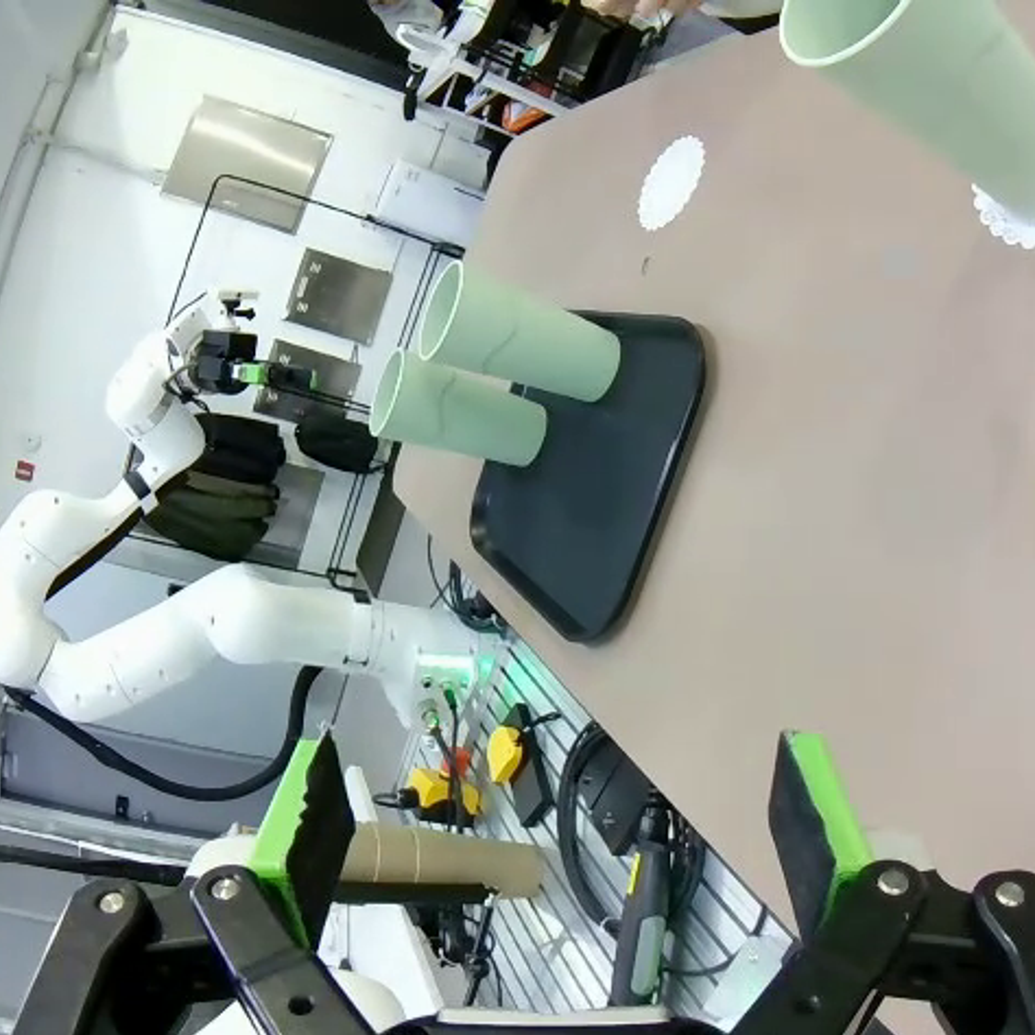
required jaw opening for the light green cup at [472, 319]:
7 centimetres
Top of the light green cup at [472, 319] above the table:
16 centimetres
